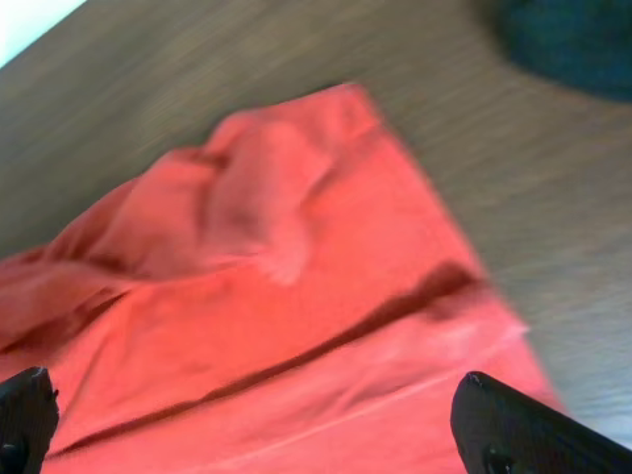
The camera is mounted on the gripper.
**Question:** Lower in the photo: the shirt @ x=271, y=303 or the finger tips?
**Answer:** The finger tips are lower in the photo.

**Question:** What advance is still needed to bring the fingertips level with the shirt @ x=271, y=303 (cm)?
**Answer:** About 15.7 cm, forward only.

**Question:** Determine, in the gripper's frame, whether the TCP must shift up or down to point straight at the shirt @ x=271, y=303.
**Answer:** You'd move down.

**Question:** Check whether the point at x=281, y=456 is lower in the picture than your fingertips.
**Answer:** Yes.

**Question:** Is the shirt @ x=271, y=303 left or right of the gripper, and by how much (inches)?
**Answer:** 0.4 in to the right, roughly.

